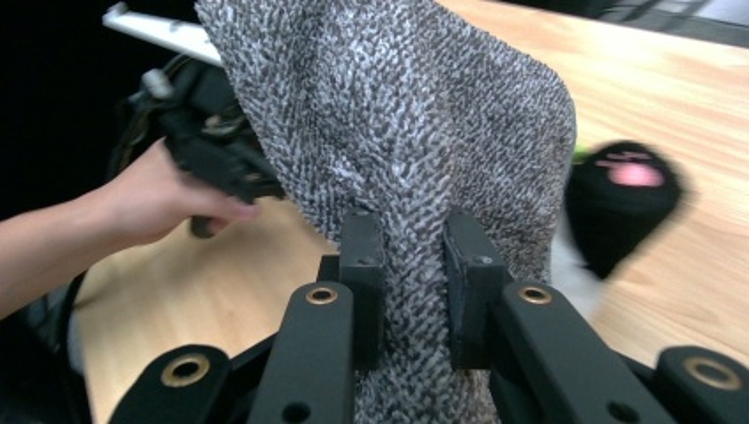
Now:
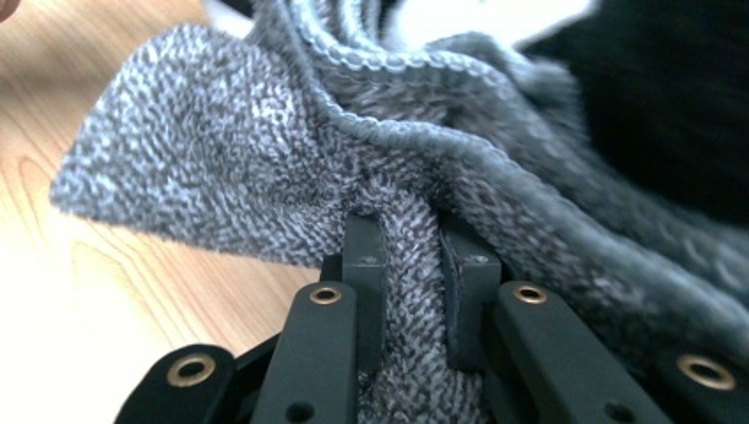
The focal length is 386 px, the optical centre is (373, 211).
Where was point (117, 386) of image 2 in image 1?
out of view
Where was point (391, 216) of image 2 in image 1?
moved
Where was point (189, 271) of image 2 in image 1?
hidden
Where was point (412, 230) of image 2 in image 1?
moved
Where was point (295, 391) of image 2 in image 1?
on the gripper
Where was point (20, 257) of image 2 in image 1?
hidden
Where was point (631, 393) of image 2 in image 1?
on the gripper
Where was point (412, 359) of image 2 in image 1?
moved
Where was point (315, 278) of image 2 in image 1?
hidden
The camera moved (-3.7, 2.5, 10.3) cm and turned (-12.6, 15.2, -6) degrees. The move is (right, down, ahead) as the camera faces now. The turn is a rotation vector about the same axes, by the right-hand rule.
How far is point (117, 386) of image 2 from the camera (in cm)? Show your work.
Same point in image 1: out of view, so can't triangulate
Depth ≈ 13.9 cm
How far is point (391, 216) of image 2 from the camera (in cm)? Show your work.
Same point in image 1: it moved, so can't triangulate
Depth ≈ 9.2 cm
